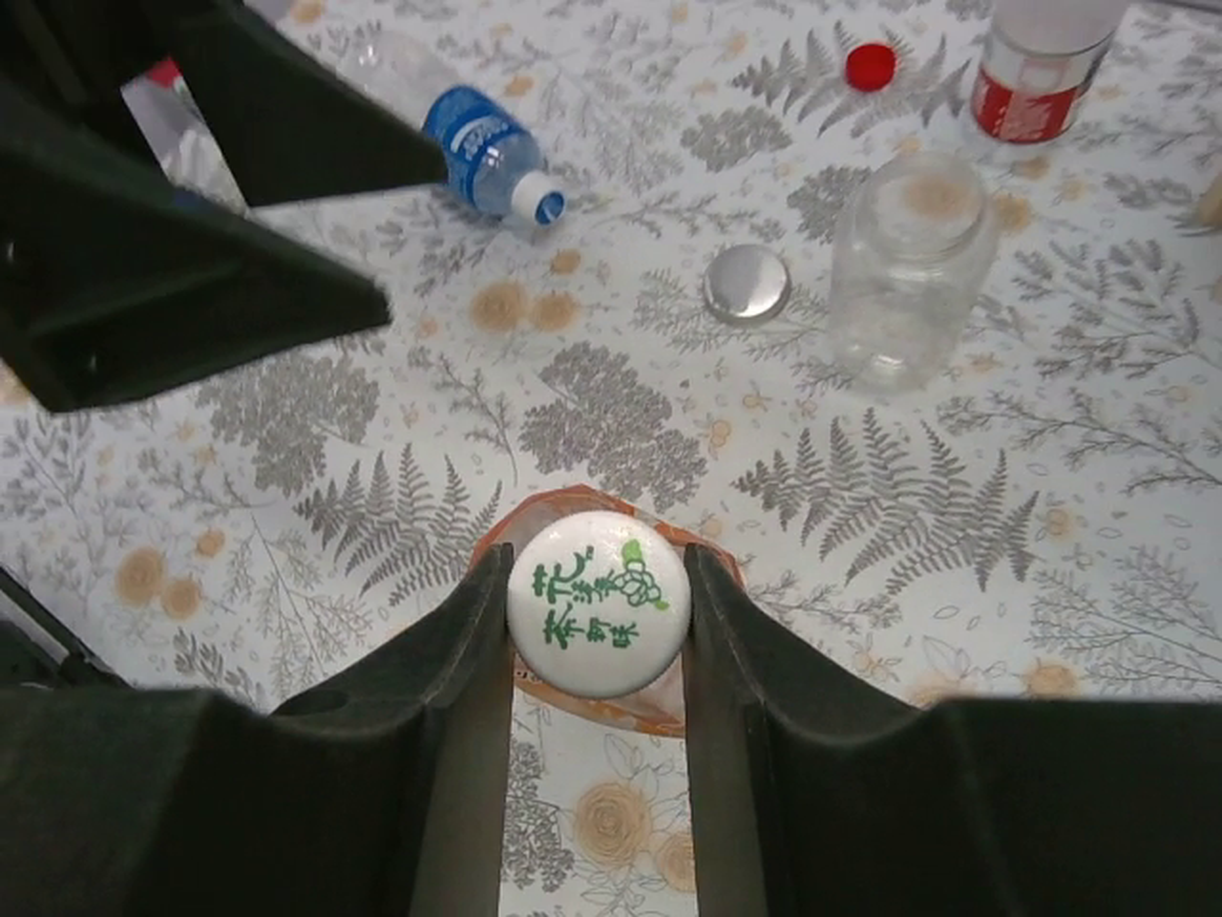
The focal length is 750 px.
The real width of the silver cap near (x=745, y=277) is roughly 5.1 cm.
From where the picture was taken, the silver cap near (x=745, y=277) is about 46.1 cm away.
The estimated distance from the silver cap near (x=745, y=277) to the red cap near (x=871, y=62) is 18.0 cm.
